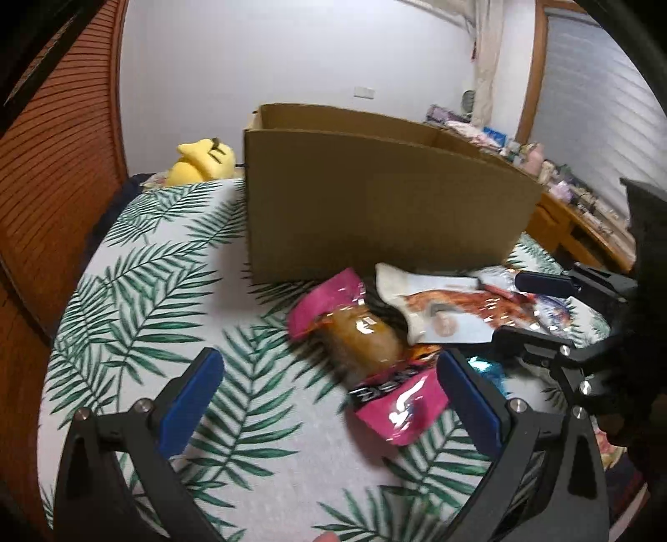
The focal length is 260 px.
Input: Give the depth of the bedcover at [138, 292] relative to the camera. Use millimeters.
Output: about 177 millimeters
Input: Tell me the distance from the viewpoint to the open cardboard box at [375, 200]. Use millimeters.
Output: about 174 millimeters
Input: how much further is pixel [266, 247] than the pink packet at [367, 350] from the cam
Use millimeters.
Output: about 43 millimeters
